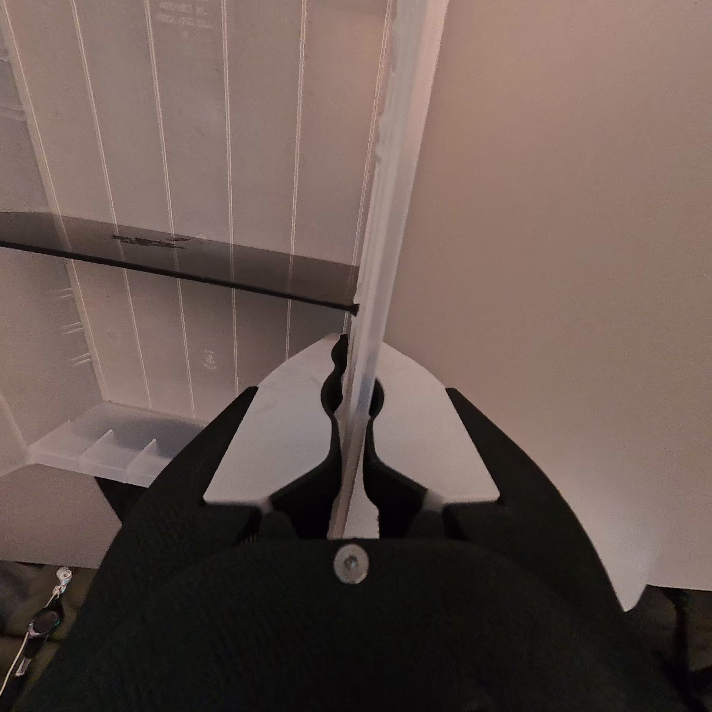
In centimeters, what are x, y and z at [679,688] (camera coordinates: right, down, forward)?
(139.4, 143.4, 128.7)

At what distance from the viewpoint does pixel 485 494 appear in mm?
65

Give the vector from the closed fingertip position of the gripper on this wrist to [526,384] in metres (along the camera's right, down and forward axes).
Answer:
(0.105, 0.024, 0.036)

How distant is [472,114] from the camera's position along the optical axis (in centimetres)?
13.1

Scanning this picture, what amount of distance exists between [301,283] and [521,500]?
0.340 feet

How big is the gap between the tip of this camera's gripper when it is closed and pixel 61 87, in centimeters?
18.8

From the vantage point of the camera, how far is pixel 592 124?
12.7 centimetres

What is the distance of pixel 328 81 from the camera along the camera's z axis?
133 millimetres

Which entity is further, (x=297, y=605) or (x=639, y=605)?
(x=639, y=605)

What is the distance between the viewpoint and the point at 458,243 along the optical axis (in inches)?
6.05

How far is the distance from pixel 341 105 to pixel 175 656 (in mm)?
182

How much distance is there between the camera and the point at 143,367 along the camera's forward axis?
0.693 ft

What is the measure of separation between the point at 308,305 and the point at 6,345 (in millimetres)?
167

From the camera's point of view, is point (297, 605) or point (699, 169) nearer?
point (297, 605)

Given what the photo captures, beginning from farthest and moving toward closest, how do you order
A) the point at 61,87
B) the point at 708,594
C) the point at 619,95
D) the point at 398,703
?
the point at 708,594 → the point at 61,87 → the point at 619,95 → the point at 398,703

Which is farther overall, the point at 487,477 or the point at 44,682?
the point at 487,477

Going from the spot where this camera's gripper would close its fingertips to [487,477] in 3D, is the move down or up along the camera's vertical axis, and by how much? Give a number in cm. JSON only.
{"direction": "down", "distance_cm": 3.5}

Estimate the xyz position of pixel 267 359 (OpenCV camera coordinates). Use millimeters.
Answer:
(-58, 3, 197)

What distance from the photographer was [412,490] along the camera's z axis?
66 mm

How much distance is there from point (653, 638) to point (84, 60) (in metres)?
2.38

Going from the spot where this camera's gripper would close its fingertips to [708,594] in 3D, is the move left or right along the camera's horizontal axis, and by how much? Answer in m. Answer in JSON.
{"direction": "right", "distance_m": 1.458}

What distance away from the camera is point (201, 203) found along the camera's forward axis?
0.16 meters

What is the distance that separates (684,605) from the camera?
1256 millimetres

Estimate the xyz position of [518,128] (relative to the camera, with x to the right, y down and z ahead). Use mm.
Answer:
(72, -100, 131)

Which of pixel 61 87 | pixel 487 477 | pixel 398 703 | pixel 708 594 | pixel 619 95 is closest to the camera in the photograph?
pixel 398 703

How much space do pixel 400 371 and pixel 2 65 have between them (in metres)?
0.24
